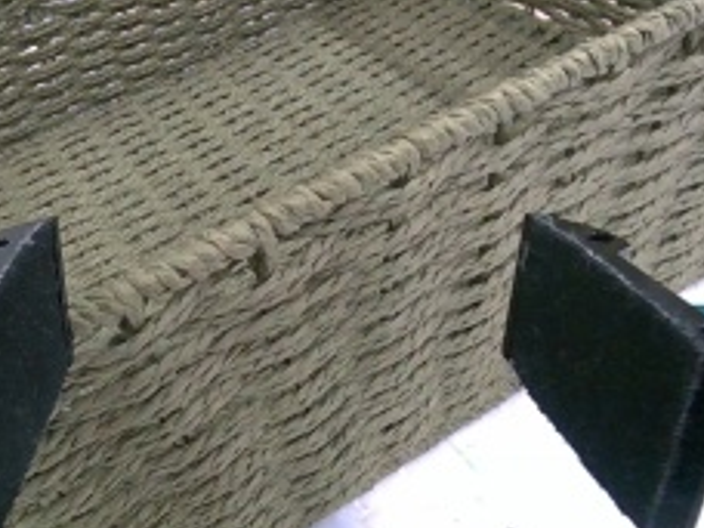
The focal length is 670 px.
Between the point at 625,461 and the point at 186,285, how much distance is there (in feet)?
0.24

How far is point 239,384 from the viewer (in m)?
0.14

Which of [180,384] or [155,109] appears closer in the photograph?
[180,384]

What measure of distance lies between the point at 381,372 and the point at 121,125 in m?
0.23

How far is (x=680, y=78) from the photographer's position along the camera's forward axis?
0.600 feet

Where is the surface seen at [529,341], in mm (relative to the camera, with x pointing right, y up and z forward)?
(29, -13, 117)

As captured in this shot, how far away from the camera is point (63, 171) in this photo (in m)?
0.31

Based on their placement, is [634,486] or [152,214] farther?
[152,214]

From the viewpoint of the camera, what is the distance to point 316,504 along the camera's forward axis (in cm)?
18.8

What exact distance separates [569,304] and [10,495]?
0.268ft

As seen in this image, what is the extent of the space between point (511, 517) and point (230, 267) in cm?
12.2

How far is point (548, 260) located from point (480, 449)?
0.388 feet

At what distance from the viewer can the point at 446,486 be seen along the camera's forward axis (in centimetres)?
20.4

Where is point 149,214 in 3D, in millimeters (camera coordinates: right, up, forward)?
(-90, 22, 289)

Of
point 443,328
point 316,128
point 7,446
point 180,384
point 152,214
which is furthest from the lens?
point 316,128

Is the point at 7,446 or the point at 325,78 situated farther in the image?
the point at 325,78

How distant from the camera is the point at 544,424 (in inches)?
8.59

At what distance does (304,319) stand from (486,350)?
73 mm

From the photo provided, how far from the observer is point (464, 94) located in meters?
0.34

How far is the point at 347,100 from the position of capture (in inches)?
13.42

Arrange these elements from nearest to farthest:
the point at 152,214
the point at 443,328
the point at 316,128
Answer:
the point at 443,328 → the point at 152,214 → the point at 316,128

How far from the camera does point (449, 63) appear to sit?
35.8cm

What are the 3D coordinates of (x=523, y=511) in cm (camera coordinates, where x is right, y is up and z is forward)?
(4.8, -7.1, 19.9)
